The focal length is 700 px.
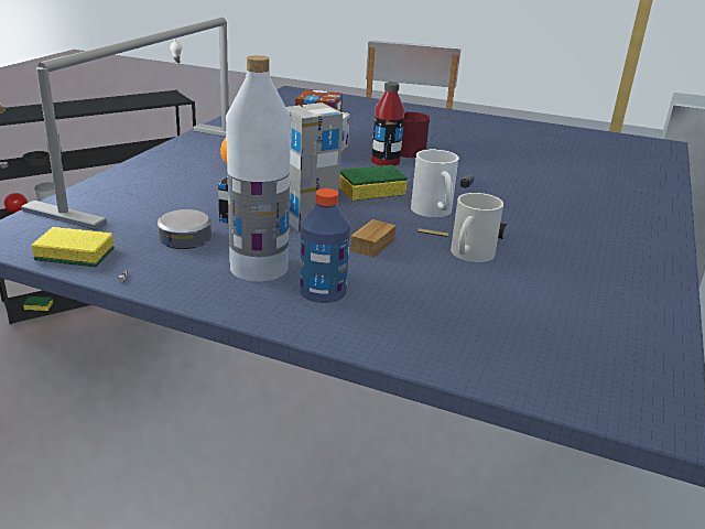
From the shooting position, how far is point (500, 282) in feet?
3.472

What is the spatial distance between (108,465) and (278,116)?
139.7cm

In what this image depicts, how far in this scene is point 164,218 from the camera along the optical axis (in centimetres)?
110.9

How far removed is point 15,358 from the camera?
233.8 centimetres

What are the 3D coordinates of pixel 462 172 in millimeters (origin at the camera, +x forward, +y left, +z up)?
(1473, -226, 191)

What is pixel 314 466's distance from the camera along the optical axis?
1.991 metres

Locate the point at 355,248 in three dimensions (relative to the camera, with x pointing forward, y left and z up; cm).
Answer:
(111.6, -0.4, 2.6)

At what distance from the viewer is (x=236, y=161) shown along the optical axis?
3.089 feet

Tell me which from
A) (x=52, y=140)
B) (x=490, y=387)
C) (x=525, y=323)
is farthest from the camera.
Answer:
(x=52, y=140)

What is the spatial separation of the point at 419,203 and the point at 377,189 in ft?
0.317

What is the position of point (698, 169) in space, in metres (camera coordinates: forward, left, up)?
(1.924, -0.916, 0.253)

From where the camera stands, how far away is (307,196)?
3.778 ft

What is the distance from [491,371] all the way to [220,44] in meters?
1.006

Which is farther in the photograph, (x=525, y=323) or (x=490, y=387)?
(x=525, y=323)

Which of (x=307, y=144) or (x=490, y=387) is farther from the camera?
(x=307, y=144)

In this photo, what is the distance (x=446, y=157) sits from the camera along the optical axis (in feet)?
4.178

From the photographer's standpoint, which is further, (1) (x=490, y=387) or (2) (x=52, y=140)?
(2) (x=52, y=140)

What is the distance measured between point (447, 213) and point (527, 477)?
1.068 metres

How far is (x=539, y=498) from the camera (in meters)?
1.947

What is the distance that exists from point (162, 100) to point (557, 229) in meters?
1.756

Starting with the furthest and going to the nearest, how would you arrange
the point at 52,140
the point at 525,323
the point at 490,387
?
the point at 52,140 → the point at 525,323 → the point at 490,387

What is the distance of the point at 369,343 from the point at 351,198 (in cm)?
46.6

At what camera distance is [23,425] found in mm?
2051
